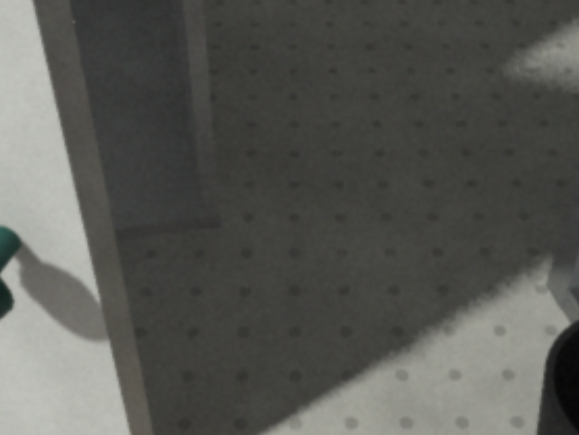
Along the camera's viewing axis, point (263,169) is 0.54 metres out.
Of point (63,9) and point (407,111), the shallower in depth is point (63,9).
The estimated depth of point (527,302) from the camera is 0.48 metres.
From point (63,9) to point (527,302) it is 0.31 metres.
